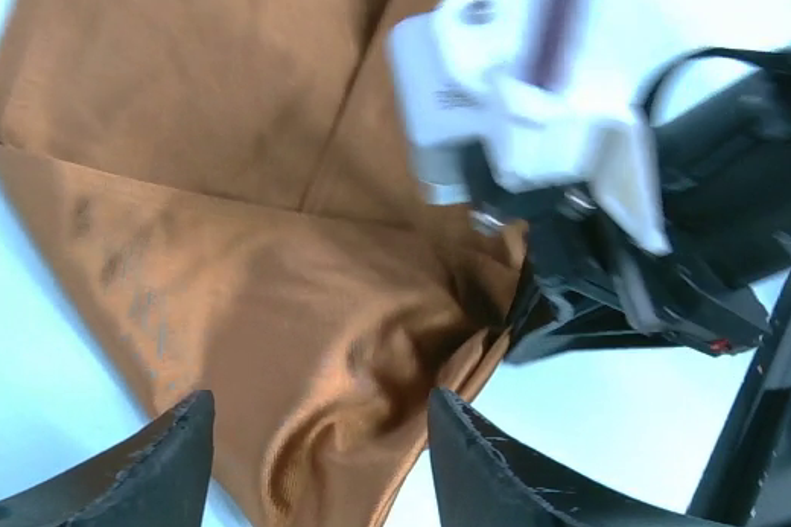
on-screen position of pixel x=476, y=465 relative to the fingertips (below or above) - below
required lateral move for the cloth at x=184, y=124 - left
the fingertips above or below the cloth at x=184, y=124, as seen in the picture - below
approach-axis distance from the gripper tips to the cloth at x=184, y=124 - 12.8 cm
